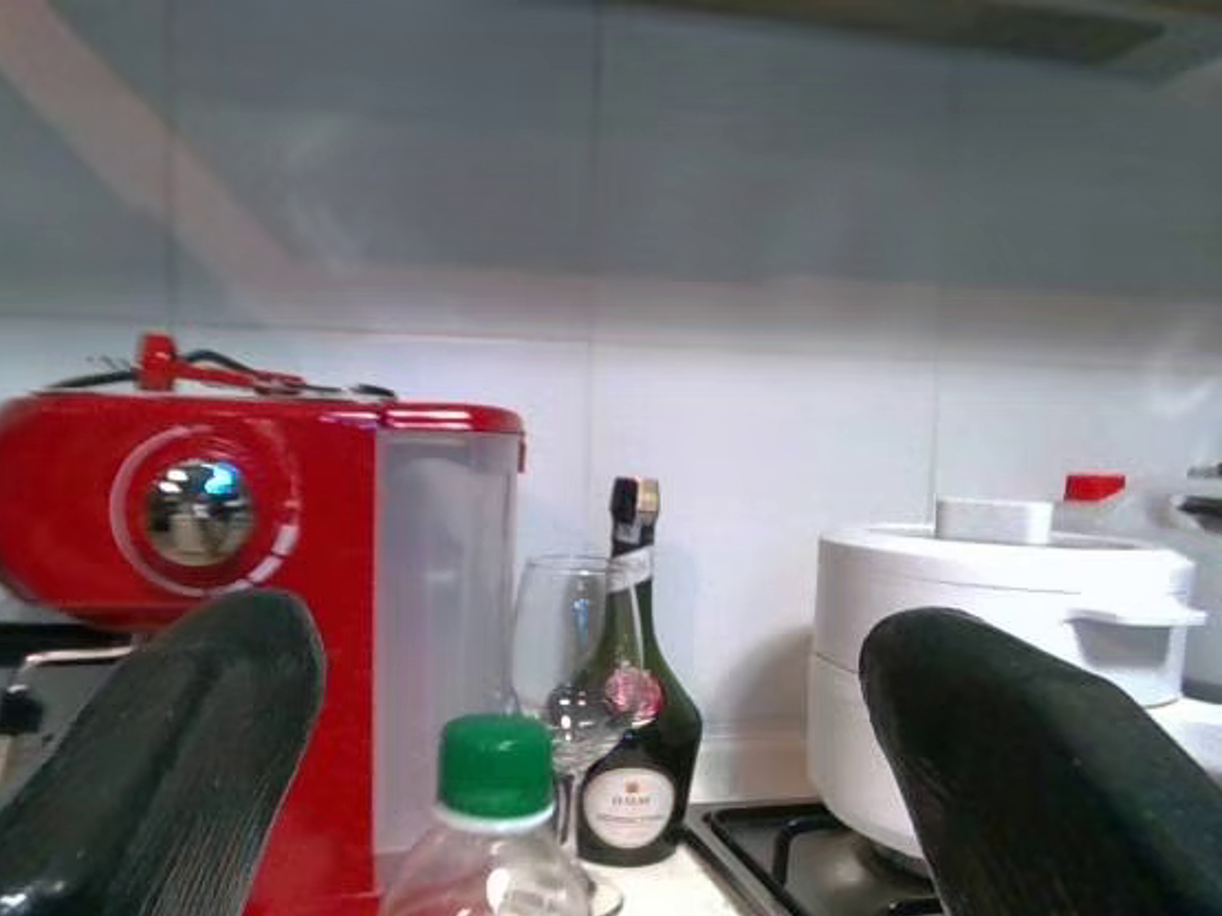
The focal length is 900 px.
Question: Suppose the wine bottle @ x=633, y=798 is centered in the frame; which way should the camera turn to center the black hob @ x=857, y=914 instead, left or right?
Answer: Right.

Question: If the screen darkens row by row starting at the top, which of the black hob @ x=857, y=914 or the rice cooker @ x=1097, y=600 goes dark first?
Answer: The rice cooker.

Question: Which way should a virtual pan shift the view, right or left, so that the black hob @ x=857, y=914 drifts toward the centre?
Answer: Right.

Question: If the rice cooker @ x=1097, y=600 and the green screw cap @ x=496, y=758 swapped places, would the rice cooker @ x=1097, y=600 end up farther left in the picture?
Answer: Yes.

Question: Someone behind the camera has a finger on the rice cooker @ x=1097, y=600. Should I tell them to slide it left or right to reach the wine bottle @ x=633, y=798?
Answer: Left.

